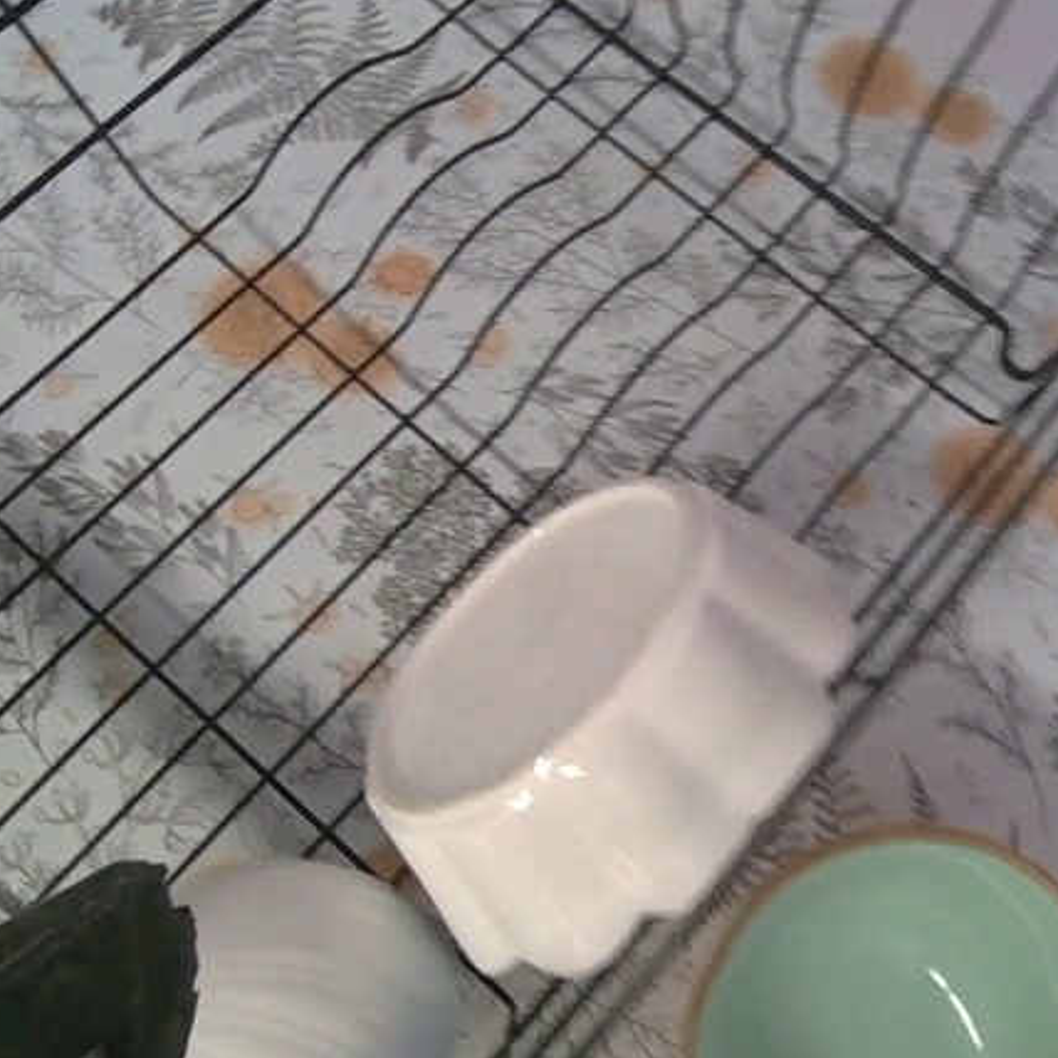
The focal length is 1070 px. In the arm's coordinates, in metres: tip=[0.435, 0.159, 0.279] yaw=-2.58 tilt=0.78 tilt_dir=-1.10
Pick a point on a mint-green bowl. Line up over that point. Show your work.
Mint-green bowl: at (915, 987)
Where the gripper would land: (631, 911)
Gap right in the picture ≈ 0.087 m
Gap up in the picture ≈ -0.022 m
Picture right, in the arm's axes = (cos(yaw), sin(yaw)) = (cos(-2.58), sin(-2.58)) = (-0.846, -0.533)
Picture up, in the arm's axes = (-sin(yaw), cos(yaw)) = (0.533, -0.846)
Move = gap right × picture right + gap up × picture up = 0.087 × (-0.846, -0.533) + (-0.022) × (0.533, -0.846) = (-0.085, -0.028) m
Target = tip + move = (0.435, 0.159) + (-0.085, -0.028) = (0.350, 0.131) m
Distance to move = √((-0.085)² + (-0.028)²) = 0.089 m
Lined up before the move (within 0.02 m)? 0.089 ≥ 0.02, so no
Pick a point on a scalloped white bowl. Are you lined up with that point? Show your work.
Scalloped white bowl: at (606, 715)
Where the gripper would land: (631, 911)
Gap right in the picture ≈ -0.007 m
Gap up in the picture ≈ 0.040 m
Picture right, in the arm's axes = (cos(yaw), sin(yaw)) = (cos(-2.58), sin(-2.58)) = (-0.846, -0.533)
Picture up, in the arm's axes = (-sin(yaw), cos(yaw)) = (0.533, -0.846)
Move = gap right × picture right + gap up × picture up = -0.007 × (-0.846, -0.533) + 0.040 × (0.533, -0.846) = (0.027, -0.030) m
Target = tip + move = (0.435, 0.159) + (0.027, -0.030) = (0.462, 0.129) m
Distance to move = √(0.027² + (-0.030)²) = 0.040 m
Lined up (within 0.02 m)? 0.040 ≥ 0.02, so no
